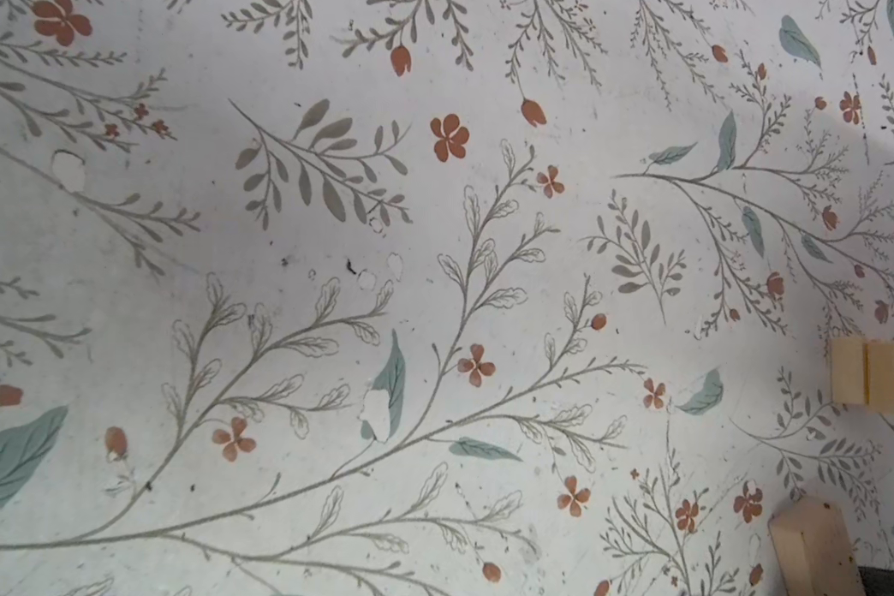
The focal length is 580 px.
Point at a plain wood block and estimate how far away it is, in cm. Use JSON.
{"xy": [819, 569], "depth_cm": 24.8}
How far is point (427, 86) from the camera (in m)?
0.214
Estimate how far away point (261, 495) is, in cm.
18.2
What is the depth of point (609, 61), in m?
0.246
